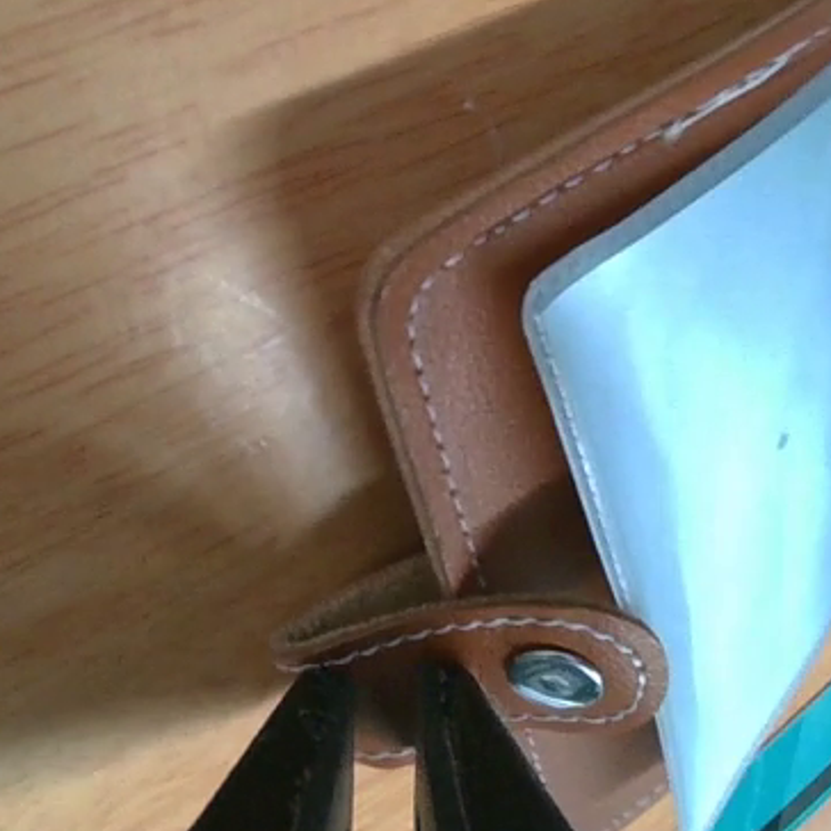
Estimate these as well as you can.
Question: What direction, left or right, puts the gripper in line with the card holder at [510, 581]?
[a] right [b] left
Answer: [a]

